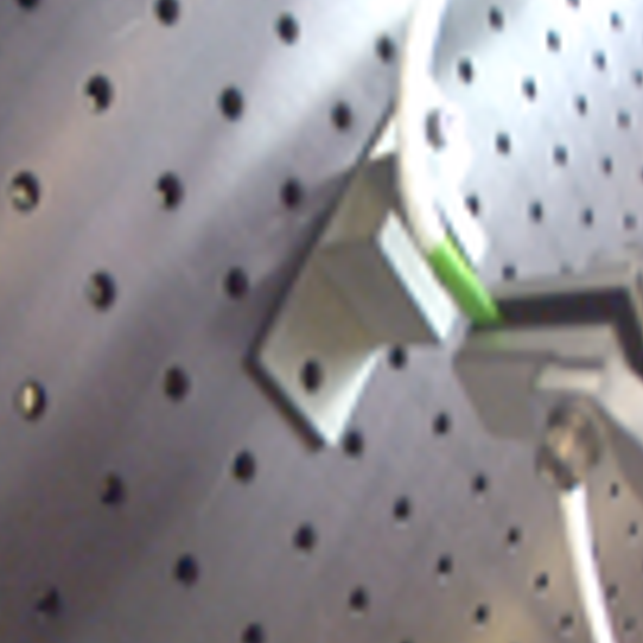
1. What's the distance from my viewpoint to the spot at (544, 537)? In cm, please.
About 23.8 centimeters from the camera.
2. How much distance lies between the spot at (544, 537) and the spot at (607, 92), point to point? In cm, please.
14.6 centimeters
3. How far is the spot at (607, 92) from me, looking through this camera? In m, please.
Looks like 0.267 meters.
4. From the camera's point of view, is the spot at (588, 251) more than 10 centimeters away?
Yes
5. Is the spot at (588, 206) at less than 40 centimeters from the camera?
Yes
